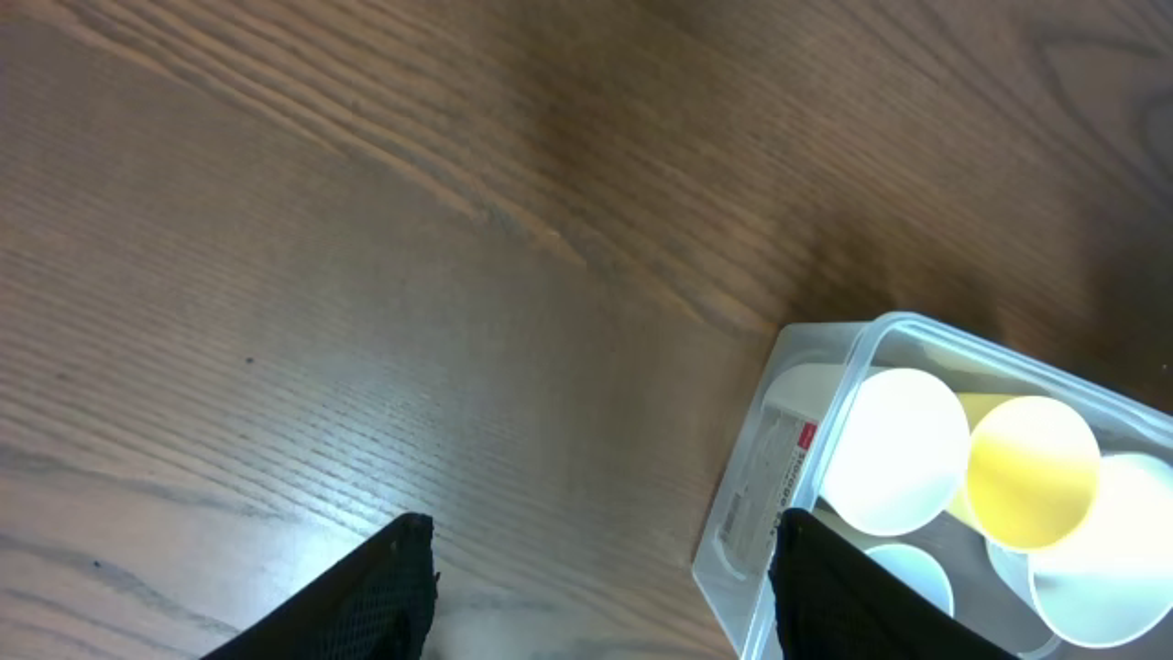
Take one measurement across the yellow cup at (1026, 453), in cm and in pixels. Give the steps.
True size: about 7.6 cm
Endpoints: (1017, 551), (1032, 397)
Size in the image = sqrt((1032 - 1017)^2 + (551 - 397)^2) = 155 px
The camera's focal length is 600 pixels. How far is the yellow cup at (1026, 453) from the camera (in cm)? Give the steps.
Distance from the camera = focal length * true size / size in the image = 600 * 7.6 / 155 = 29.4 cm
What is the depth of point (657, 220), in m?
0.331
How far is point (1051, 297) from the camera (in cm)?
38.7
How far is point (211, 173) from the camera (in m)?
0.286
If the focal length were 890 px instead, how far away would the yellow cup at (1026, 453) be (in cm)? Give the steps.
Distance from the camera = focal length * true size / size in the image = 890 * 7.6 / 155 = 43.6 cm
